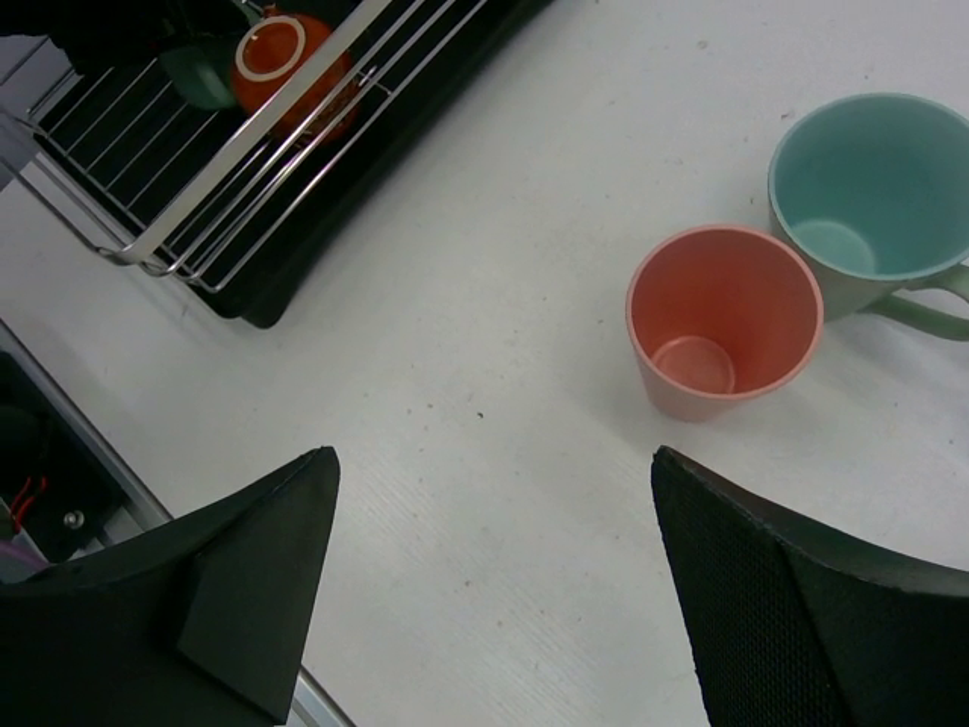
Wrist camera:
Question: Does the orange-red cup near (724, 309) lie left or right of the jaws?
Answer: My answer: right.

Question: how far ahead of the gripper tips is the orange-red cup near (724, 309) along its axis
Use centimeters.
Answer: Approximately 16.6 centimeters.

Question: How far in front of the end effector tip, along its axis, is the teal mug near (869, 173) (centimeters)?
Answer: Close to 22.5 centimeters.

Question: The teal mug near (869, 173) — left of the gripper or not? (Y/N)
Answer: N

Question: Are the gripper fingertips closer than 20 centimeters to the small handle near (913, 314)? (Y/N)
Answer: N

